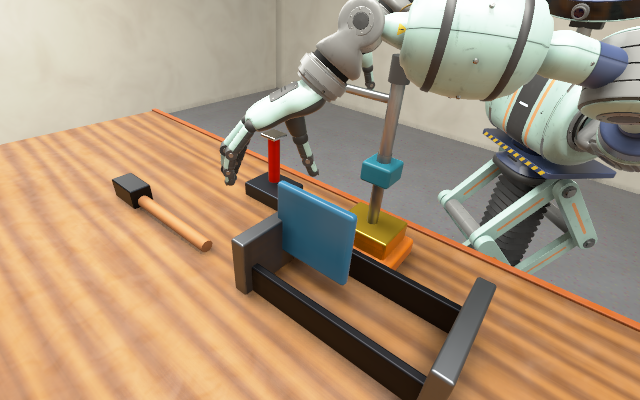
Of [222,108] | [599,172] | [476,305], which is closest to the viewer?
[476,305]

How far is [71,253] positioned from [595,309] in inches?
40.31

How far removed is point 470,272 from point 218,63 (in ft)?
13.32

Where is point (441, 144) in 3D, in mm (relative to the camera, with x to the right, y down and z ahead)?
(1287, -588, 3523)

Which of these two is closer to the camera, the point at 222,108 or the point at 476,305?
the point at 476,305

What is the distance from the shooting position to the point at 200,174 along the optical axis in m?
0.96

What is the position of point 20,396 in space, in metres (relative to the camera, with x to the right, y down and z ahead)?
(-0.397, 0.260, 0.440)

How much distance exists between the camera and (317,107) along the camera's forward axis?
0.40 meters

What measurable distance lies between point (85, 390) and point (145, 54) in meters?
3.61

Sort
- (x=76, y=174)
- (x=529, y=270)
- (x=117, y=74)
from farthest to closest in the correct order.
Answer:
(x=117, y=74), (x=529, y=270), (x=76, y=174)

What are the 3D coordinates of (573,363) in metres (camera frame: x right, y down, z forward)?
(0.409, 0.264, 0.537)

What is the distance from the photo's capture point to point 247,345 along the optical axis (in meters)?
0.52

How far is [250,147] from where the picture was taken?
313.2cm

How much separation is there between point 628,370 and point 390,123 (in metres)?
0.55

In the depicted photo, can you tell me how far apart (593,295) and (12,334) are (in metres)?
2.41

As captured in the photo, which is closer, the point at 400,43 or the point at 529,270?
the point at 400,43

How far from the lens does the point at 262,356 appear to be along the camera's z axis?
51.1 centimetres

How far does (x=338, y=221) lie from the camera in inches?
20.33

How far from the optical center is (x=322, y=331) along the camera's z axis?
1.718ft

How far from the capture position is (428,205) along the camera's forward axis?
2.50 m

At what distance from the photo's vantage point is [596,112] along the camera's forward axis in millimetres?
386

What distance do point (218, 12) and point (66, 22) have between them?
5.030 ft

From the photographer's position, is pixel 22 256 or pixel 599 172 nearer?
pixel 22 256
